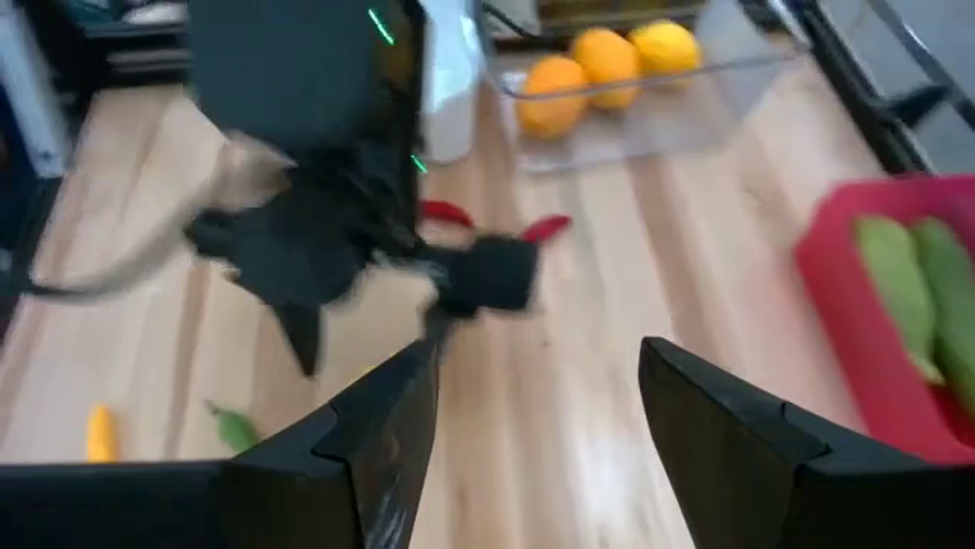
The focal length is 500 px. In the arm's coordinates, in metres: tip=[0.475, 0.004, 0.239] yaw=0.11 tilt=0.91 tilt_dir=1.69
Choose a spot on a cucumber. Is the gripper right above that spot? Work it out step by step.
Cucumber: at (885, 243)
Where the gripper would land: (517, 506)
Error right in the picture ≈ 0.264 m
Error up in the picture ≈ 0.163 m
Picture right, in the arm's axes = (cos(yaw), sin(yaw)) = (cos(0.11), sin(0.11)) = (0.994, 0.110)
Picture up, in the arm's axes = (-sin(yaw), cos(yaw)) = (-0.110, 0.994)
Move = error right × picture right + error up × picture up = 0.264 × (0.994, 0.110) + 0.163 × (-0.110, 0.994) = (0.244, 0.191) m
Goal = tip + move = (0.475, 0.004) + (0.244, 0.191) = (0.719, 0.195) m
Length of the move = √(0.244² + 0.191²) = 0.310 m
Lined up (within 0.02 m)? 0.310 ≥ 0.02, so no
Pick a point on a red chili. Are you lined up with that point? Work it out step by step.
Red chili: at (550, 226)
Where the gripper would land: (517, 506)
Error right in the picture ≈ 0.032 m
Error up in the picture ≈ 0.205 m
Picture right, in the arm's axes = (cos(yaw), sin(yaw)) = (cos(0.11), sin(0.11)) = (0.994, 0.110)
Picture up, in the arm's axes = (-sin(yaw), cos(yaw)) = (-0.110, 0.994)
Move = error right × picture right + error up × picture up = 0.032 × (0.994, 0.110) + 0.205 × (-0.110, 0.994) = (0.009, 0.207) m
Goal = tip + move = (0.475, 0.004) + (0.009, 0.207) = (0.484, 0.211) m
Length of the move = √(0.009² + 0.207²) = 0.207 m
Lined up (within 0.02 m)? 0.207 ≥ 0.02, so no
